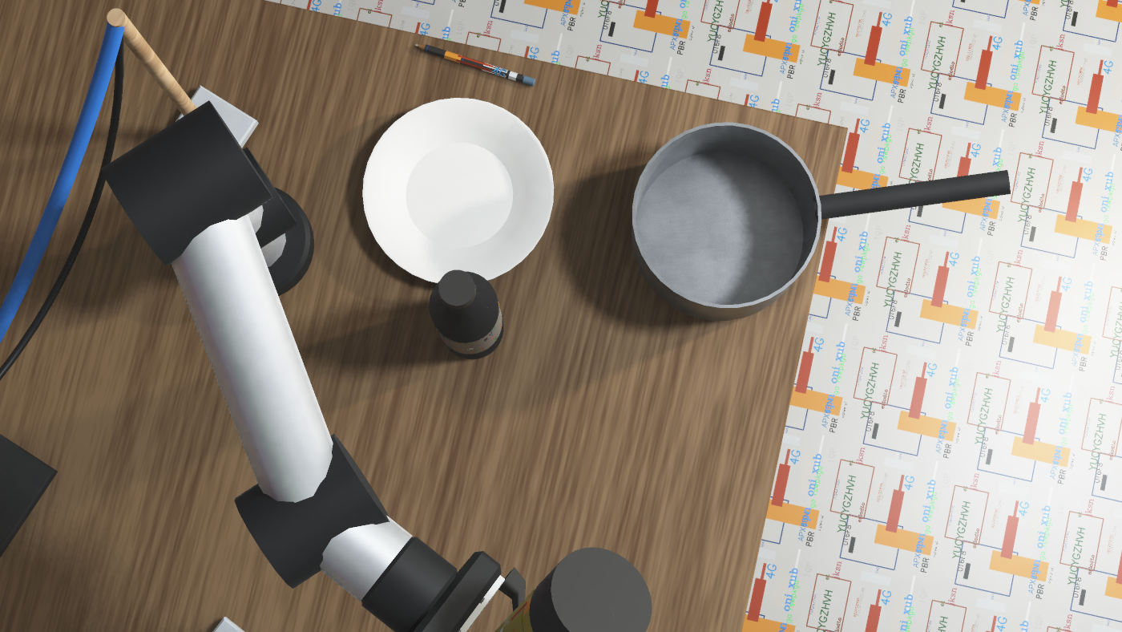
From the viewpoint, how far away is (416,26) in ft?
9.03

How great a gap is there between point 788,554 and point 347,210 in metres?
1.07

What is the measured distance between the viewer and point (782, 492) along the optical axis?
265.0 centimetres

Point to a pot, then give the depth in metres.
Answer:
(750, 217), 1.797 metres

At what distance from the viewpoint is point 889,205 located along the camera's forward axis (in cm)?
169.8

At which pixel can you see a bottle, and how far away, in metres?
[466,314], 1.606 metres

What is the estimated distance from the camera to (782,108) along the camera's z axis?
273.1cm

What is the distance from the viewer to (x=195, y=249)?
4.309 ft

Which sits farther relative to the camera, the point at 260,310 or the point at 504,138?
the point at 504,138

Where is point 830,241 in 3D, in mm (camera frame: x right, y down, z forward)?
(383, -105, 2702)

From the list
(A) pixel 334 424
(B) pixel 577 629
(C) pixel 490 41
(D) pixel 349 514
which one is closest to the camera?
(B) pixel 577 629

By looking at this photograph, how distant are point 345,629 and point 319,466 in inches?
15.64

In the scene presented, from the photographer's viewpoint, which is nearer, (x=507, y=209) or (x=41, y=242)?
(x=41, y=242)

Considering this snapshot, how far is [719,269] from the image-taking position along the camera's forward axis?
179.0cm

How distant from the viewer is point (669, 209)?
1799 millimetres

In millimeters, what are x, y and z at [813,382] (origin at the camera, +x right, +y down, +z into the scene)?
(354, 93, 2672)

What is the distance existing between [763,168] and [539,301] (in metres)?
0.25

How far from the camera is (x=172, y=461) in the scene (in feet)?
5.81

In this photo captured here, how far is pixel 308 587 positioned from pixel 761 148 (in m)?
0.58
